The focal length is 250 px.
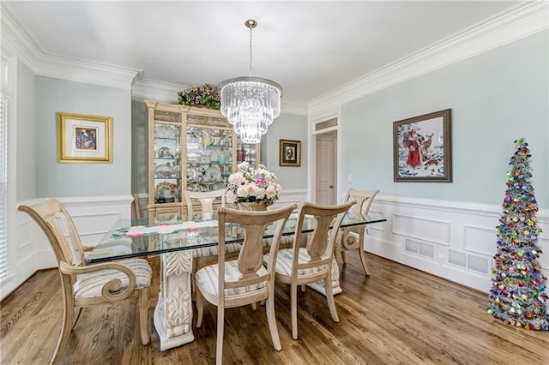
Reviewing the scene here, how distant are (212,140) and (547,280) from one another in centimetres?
424

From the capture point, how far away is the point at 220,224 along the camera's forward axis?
4.65 feet

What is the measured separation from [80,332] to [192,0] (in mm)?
2762

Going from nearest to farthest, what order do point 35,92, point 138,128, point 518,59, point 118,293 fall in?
point 118,293 → point 518,59 → point 35,92 → point 138,128

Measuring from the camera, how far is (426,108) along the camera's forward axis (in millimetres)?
3102

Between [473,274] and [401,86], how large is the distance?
2382 millimetres

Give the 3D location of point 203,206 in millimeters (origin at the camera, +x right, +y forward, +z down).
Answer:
(-847, 3037, 282)

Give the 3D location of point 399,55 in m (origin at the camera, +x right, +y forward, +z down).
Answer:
(1.53, 3.11, -1.56)

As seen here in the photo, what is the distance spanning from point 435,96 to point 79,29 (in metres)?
3.92

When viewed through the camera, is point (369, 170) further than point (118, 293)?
Yes

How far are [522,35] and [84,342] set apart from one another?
4.42m

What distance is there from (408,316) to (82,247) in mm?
2700

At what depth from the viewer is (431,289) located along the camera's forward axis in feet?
8.71

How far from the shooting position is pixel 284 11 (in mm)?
2248

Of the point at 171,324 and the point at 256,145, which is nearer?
the point at 171,324

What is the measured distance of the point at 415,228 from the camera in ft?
10.6

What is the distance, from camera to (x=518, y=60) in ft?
7.74

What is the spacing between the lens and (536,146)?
2240 millimetres

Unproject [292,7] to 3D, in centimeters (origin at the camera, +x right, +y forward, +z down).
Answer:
(16, 219, -152)

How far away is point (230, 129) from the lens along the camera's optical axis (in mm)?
4285

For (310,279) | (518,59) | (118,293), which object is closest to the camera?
(118,293)

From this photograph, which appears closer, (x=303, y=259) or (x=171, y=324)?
(x=171, y=324)

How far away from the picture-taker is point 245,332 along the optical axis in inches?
76.2
